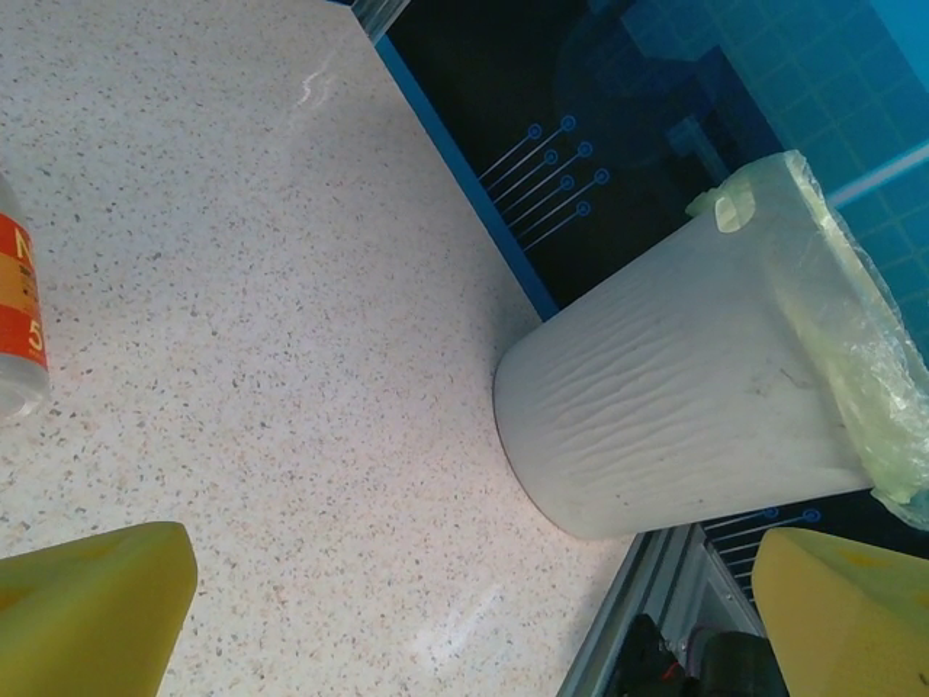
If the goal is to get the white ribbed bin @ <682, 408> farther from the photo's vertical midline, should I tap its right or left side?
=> left
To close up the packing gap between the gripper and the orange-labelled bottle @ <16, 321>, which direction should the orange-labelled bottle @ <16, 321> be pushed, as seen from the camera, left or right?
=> right
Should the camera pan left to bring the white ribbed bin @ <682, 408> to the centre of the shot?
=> no
